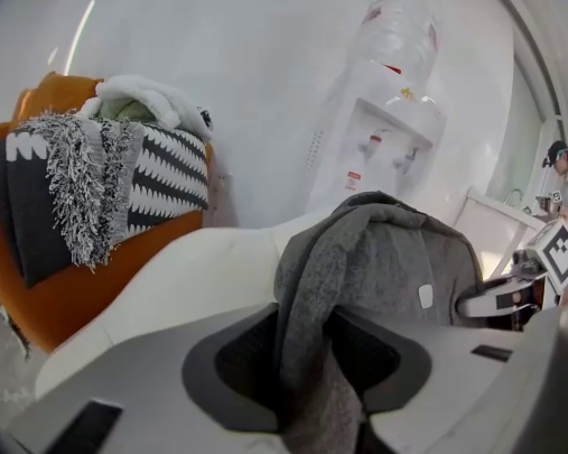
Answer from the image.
* **sensor-to-small sticker near (354,179) distance:** 36.8 cm
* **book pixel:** no book in view
